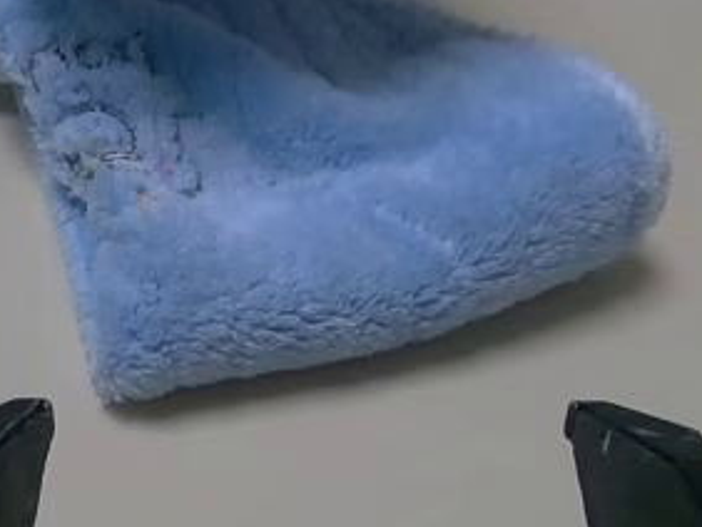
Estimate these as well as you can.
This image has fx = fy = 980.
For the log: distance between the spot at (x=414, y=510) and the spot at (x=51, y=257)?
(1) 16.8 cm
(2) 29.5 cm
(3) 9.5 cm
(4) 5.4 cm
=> 3
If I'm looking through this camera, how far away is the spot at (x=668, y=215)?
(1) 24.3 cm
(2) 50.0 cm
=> 1
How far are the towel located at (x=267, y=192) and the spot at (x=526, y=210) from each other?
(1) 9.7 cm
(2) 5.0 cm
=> 2
